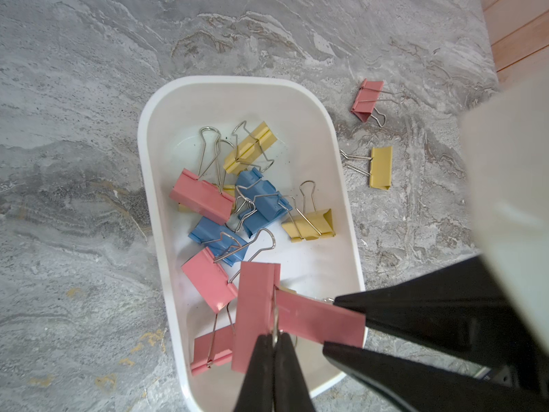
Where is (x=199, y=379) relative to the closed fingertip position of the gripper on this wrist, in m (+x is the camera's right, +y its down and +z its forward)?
(-0.054, 0.066, 0.071)

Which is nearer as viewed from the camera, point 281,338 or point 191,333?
point 281,338

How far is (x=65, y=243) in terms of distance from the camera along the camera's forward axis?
0.18m

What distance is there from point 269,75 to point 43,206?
0.789ft

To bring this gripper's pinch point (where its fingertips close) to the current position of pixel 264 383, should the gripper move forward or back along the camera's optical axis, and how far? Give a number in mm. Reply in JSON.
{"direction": "back", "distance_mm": 29}

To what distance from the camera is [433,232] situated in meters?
0.34

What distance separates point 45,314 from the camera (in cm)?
17.3

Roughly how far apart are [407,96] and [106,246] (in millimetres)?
418

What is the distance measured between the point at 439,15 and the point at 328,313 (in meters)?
0.53

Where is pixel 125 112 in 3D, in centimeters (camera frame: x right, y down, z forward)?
(-13.4, -7.9, 20.8)

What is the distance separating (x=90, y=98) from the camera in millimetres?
199

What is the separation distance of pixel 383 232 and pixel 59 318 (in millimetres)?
341

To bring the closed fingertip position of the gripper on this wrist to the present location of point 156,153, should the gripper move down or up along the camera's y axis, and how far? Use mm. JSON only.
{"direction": "up", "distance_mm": 92}

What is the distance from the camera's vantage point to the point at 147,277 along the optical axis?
20.1 cm

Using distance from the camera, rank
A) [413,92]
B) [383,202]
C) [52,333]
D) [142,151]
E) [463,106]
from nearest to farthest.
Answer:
[142,151] < [52,333] < [383,202] < [413,92] < [463,106]

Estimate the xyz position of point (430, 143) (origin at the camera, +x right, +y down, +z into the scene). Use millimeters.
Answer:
(243, -91, 362)

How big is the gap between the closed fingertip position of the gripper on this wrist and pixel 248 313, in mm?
17

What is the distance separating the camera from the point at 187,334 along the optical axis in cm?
19.4

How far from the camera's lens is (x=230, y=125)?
22.9 cm

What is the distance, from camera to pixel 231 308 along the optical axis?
0.22 meters

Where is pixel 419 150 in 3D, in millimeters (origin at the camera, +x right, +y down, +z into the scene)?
(219, -78, 351)

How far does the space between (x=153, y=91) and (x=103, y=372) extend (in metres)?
0.23

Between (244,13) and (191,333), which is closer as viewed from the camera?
(191,333)

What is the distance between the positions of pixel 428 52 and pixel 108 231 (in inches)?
19.81

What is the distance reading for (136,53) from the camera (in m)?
0.22

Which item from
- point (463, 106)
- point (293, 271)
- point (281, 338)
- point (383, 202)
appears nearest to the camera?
point (281, 338)

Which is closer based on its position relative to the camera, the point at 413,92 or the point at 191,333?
the point at 191,333
